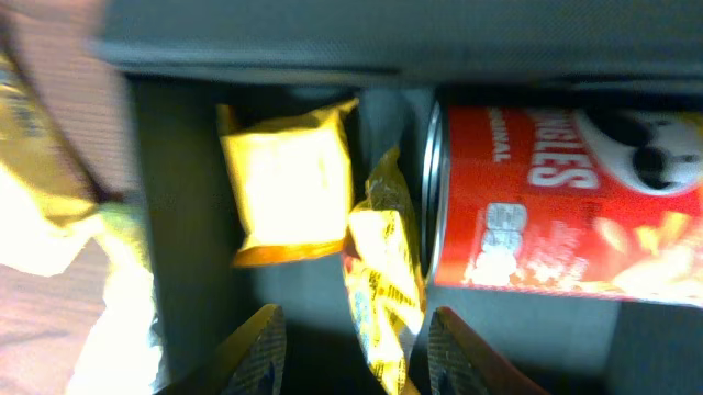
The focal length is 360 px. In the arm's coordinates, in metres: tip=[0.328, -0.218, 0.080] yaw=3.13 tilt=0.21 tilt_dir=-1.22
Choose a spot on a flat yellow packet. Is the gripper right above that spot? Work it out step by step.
Flat yellow packet: at (289, 182)
Going straight down, the gripper lands at: (361, 250)
Offset right in the picture ≈ -0.030 m
Offset up in the picture ≈ 0.026 m
Picture right, in the arm's axes = (cos(yaw), sin(yaw)) = (cos(3.13), sin(3.13)) = (-1.000, 0.012)
Picture up, in the arm's axes = (-sin(yaw), cos(yaw)) = (-0.012, -1.000)
Move = offset right × picture right + offset up × picture up = -0.030 × (-1.000, 0.012) + 0.026 × (-0.012, -1.000) = (0.030, -0.026) m
Target = tip + move = (0.328, -0.218) + (0.030, -0.026) = (0.358, -0.244) m
Length of the move = √(0.030² + (-0.026)²) = 0.040 m
Lined up (within 0.02 m)? 0.040 ≥ 0.02, so no
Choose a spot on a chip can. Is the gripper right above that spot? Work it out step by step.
Chip can: at (549, 209)
Going straight down, the gripper lands at: (361, 250)
Offset right in the picture ≈ 0.054 m
Offset up in the picture ≈ 0.030 m
Picture right, in the arm's axes = (cos(yaw), sin(yaw)) = (cos(3.13), sin(3.13)) = (-1.000, 0.012)
Picture up, in the arm's axes = (-sin(yaw), cos(yaw)) = (-0.012, -1.000)
Move = offset right × picture right + offset up × picture up = 0.054 × (-1.000, 0.012) + 0.030 × (-0.012, -1.000) = (-0.054, -0.029) m
Target = tip + move = (0.328, -0.218) + (-0.054, -0.029) = (0.274, -0.247) m
Length of the move = √((-0.054)² + (-0.029)²) = 0.061 m
Lined up (within 0.02 m)? 0.061 ≥ 0.02, so no
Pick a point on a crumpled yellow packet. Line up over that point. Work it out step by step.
Crumpled yellow packet: at (385, 264)
Going straight down, the gripper lands at: (361, 250)
Offset right in the picture ≈ 0.009 m
Offset up in the picture ≈ -0.005 m
Picture right, in the arm's axes = (cos(yaw), sin(yaw)) = (cos(3.13), sin(3.13)) = (-1.000, 0.012)
Picture up, in the arm's axes = (-sin(yaw), cos(yaw)) = (-0.012, -1.000)
Move = offset right × picture right + offset up × picture up = 0.009 × (-1.000, 0.012) + (-0.005) × (-0.012, -1.000) = (-0.009, 0.005) m
Target = tip + move = (0.328, -0.218) + (-0.009, 0.005) = (0.319, -0.213) m
Length of the move = √((-0.009)² + 0.005²) = 0.010 m
Already lined up (within 0.02 m)? 0.010 < 0.02, so yes
